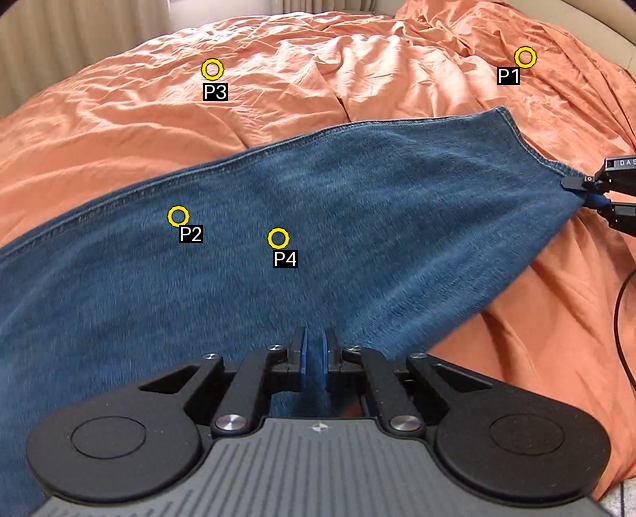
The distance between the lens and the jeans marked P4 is 0.189 meters.
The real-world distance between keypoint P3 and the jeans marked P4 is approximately 0.386 meters.
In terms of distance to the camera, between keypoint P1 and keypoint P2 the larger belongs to keypoint P1.
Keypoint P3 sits 0.383 meters from the camera.
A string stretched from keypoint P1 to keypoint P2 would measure 0.898 meters.
